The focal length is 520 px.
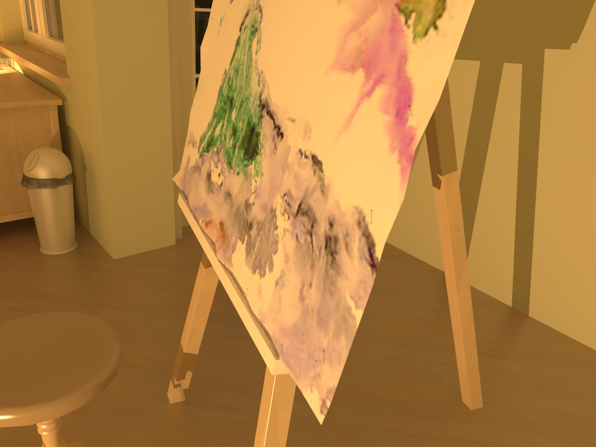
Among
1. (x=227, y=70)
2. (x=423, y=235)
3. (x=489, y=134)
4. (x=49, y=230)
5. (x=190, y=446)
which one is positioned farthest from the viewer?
(x=423, y=235)

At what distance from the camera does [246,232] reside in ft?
3.49

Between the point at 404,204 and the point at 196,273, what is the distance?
1194 mm

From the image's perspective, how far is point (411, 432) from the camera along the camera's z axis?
1.71 meters

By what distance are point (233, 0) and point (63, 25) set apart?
5.28 feet

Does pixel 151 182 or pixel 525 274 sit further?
pixel 151 182

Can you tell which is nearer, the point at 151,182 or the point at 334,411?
the point at 334,411

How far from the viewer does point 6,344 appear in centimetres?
116

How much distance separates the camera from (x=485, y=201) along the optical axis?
2465 mm

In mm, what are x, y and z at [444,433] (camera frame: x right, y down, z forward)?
(486, 696, 1712)

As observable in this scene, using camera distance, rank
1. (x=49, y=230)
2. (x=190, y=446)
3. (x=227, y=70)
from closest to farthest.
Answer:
(x=227, y=70) → (x=190, y=446) → (x=49, y=230)

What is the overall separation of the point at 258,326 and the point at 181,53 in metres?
2.09

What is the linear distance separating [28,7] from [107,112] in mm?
1817

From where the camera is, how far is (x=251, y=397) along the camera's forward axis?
5.92 feet

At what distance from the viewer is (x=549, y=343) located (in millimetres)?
2220

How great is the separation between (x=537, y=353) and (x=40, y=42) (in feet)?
11.2

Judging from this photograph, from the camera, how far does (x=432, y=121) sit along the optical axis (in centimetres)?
127

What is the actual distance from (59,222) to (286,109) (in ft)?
6.62

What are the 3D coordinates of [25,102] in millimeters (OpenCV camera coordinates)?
(-1363, -604, 2579)

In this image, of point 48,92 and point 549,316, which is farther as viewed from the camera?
point 48,92

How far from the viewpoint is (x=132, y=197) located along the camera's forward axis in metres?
2.58

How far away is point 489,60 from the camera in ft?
7.57

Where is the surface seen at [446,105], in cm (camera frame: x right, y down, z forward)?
(36, -29, 125)
